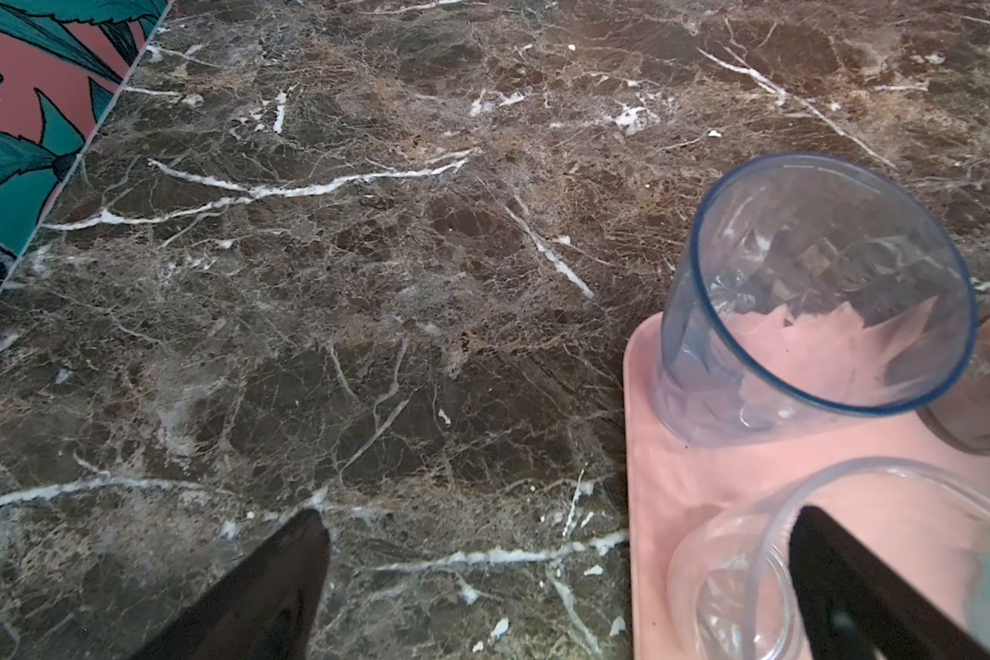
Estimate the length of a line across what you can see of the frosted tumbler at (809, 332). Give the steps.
True size: about 8.1 cm
Edges: (777, 156), (827, 428)
Apparent size = sqrt((827 - 777)^2 + (428 - 156)^2) = 277 px
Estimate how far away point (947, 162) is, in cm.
34.2
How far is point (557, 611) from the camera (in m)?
0.223
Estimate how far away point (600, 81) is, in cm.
37.7
